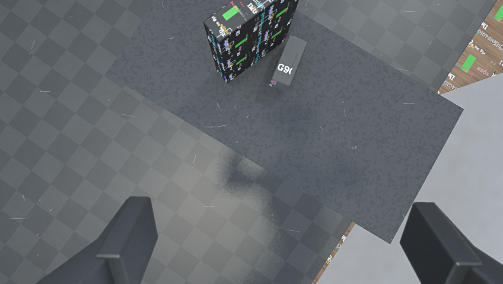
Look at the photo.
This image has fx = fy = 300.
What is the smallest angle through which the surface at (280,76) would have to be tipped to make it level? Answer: 0°.
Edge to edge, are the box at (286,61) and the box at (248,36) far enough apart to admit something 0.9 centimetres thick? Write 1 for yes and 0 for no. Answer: 0
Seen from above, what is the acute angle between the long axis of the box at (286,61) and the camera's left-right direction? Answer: 68°.
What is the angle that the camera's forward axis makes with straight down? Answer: 4°.
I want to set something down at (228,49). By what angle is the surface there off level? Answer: 90°.
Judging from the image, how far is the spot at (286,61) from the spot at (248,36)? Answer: 8.5 centimetres.
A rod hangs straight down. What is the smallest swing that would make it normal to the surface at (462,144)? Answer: 90°.
